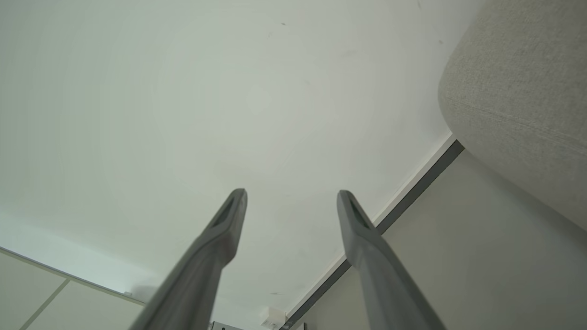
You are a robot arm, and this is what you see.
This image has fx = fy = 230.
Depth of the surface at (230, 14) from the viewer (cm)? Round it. The camera is 52cm from the surface at (230, 14).
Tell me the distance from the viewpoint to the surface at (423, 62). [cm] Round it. Roughly 56cm from the viewpoint.
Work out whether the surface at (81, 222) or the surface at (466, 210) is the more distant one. The surface at (81, 222) is more distant.
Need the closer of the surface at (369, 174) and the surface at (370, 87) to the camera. That would be the surface at (370, 87).
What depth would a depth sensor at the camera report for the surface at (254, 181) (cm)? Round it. About 71cm.
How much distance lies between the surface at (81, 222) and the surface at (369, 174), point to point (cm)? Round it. About 103cm apart.
